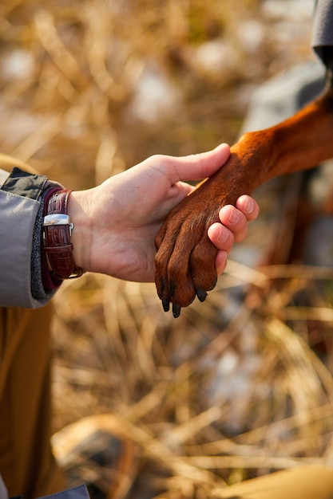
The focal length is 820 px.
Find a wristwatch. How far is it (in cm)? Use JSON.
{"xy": [59, 237], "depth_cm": 60.5}
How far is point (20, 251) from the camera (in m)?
0.59
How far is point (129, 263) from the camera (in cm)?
63.9
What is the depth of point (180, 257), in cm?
57.1
